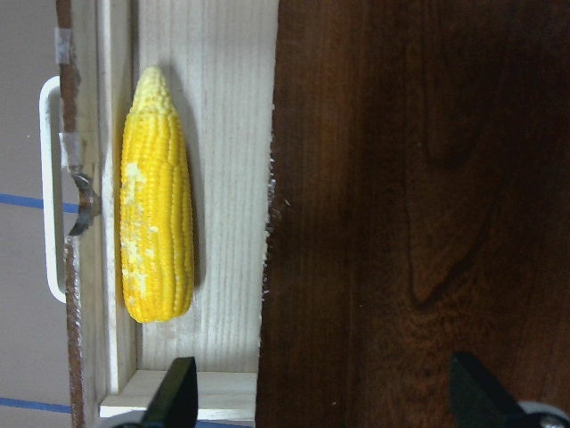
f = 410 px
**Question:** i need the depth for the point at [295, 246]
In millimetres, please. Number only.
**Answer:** 250

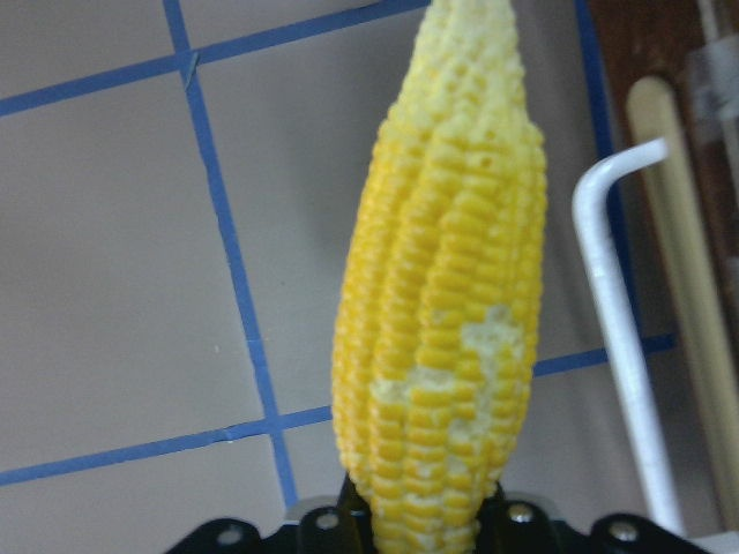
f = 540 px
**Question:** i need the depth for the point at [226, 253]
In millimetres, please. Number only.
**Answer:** 365

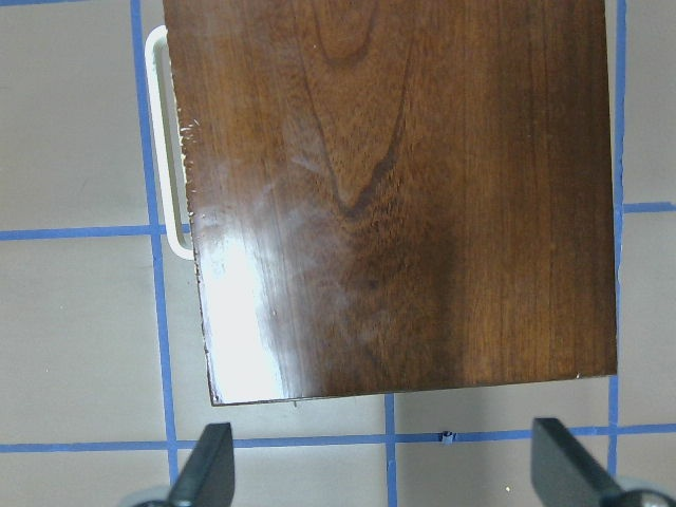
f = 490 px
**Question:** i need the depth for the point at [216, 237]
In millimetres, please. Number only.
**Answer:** 301

